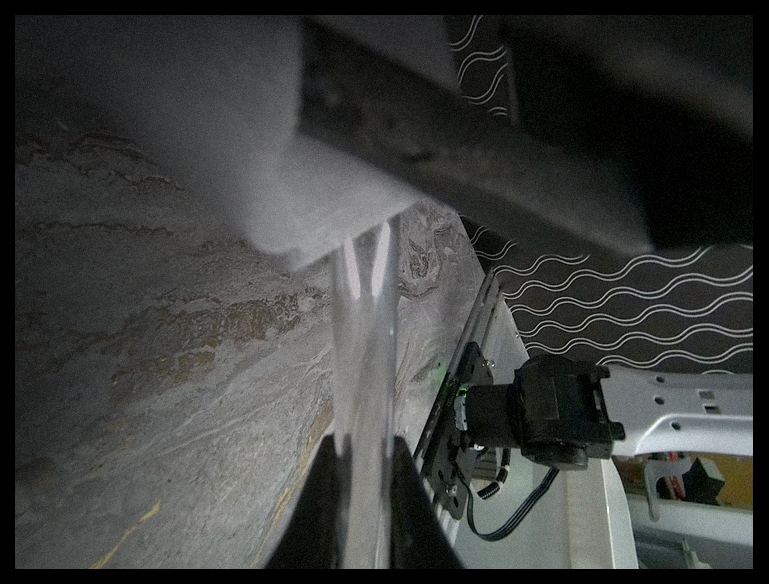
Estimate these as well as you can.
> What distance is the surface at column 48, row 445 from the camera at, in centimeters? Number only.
12.4
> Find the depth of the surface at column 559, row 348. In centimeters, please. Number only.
62.9
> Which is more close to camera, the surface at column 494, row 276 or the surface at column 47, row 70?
surface at column 47, row 70
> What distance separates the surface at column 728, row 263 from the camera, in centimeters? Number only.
45.5
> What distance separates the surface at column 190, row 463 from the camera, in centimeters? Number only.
16.3
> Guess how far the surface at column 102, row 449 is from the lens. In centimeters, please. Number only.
13.7
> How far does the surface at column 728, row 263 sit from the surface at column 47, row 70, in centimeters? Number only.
72.4
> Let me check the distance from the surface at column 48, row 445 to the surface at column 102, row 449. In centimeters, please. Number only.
1.9
